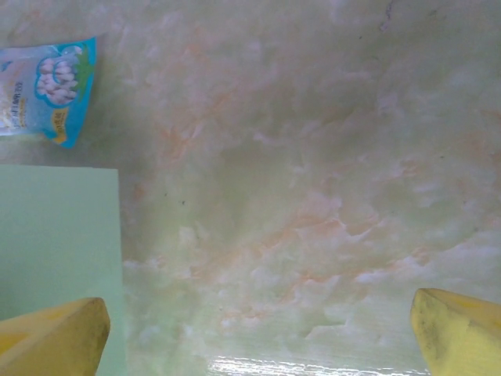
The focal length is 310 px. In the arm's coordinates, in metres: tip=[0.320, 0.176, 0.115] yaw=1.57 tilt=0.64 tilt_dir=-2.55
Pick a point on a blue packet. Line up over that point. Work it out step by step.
Blue packet: pixel (45, 80)
Spot straight below the gripper: (321, 259)
Error right in the image ≈ -0.223 m
Error up in the image ≈ 0.148 m
Image right, in the arm's axes = (cos(yaw), sin(yaw)) = (cos(1.57), sin(1.57)) = (0.001, 1.000)
Image up, in the arm's axes = (-sin(yaw), cos(yaw)) = (-1.000, 0.001)
Move = error right × image right + error up × image up = -0.223 × (0.001, 1.000) + 0.148 × (-1.000, 0.001) = (-0.148, -0.223) m
New position = tip + move = (0.320, 0.176) + (-0.148, -0.223) = (0.172, -0.047) m
Length of the move = √((-0.148)² + (-0.223)²) = 0.268 m
Lined up already (within 0.02 m)? 0.268 ≥ 0.02, so no
